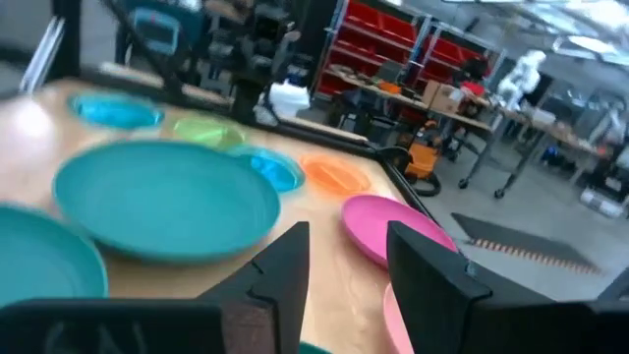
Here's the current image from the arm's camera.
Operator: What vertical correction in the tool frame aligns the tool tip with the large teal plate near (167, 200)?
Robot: 11.2 cm down
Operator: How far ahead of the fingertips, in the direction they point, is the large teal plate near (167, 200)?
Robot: 27.5 cm
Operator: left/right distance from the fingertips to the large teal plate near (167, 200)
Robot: 20.1 cm left
